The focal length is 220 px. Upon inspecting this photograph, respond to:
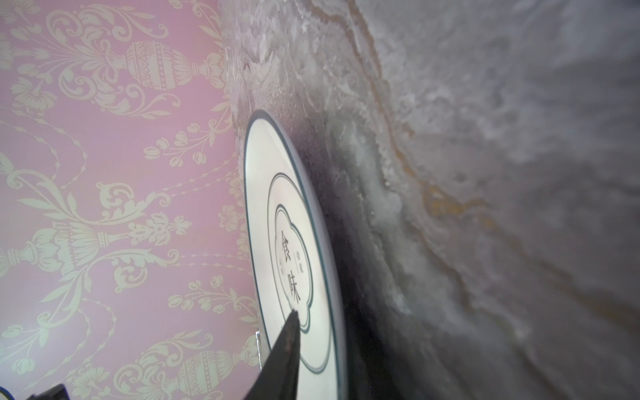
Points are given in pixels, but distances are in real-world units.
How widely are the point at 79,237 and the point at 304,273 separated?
1.494 feet

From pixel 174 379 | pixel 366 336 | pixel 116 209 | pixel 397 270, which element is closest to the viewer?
pixel 397 270

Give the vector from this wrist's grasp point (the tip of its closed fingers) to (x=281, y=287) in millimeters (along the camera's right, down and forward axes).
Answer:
(-29, 15, 75)

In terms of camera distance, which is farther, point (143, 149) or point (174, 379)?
point (174, 379)

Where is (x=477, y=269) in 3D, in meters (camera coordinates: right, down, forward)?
(0.033, 0.015, 0.047)

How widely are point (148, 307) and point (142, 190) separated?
0.20 m

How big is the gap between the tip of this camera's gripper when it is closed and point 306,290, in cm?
3.4

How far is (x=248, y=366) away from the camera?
0.49 meters

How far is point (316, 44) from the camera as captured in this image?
9.6 centimetres

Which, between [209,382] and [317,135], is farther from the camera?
[209,382]

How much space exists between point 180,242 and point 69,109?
259 millimetres

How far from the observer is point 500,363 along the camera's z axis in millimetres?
45

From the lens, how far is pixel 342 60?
8.1 cm

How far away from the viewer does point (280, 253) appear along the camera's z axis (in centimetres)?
15.9

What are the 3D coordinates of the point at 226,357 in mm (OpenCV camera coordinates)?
(-199, 317, 469)

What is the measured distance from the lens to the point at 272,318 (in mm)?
189

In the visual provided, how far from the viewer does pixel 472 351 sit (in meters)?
0.05

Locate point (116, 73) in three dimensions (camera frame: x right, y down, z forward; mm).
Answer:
(-349, -194, 380)

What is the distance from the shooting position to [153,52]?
0.40 meters

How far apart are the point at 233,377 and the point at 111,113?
528 mm

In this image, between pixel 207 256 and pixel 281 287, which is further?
pixel 207 256

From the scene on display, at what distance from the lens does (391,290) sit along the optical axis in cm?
7.2

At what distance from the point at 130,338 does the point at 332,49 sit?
1.800ft

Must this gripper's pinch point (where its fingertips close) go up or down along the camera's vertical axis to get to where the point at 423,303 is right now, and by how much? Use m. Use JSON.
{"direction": "up", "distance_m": 0.023}

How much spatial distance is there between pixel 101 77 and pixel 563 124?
0.55m

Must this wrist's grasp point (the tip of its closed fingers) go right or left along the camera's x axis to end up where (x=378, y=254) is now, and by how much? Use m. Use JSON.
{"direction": "right", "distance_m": 0.020}

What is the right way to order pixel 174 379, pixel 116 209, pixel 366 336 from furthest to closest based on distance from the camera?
pixel 174 379 > pixel 116 209 > pixel 366 336
